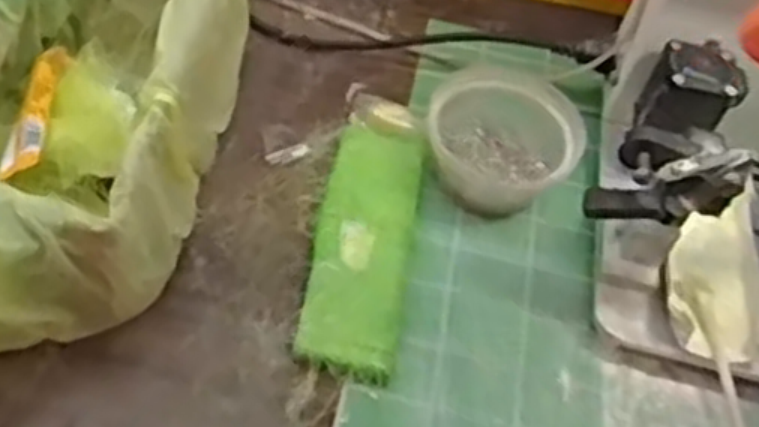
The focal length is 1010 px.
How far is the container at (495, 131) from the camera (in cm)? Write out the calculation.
Opposite edges: (427, 140), (585, 140)
Real size ≈ 10.3 cm
Size in the image = 585 - 427 = 158 px
Distance from the camera = focal length * real size / size in the image = 1010 * 10.3 / 158 = 65.8 cm
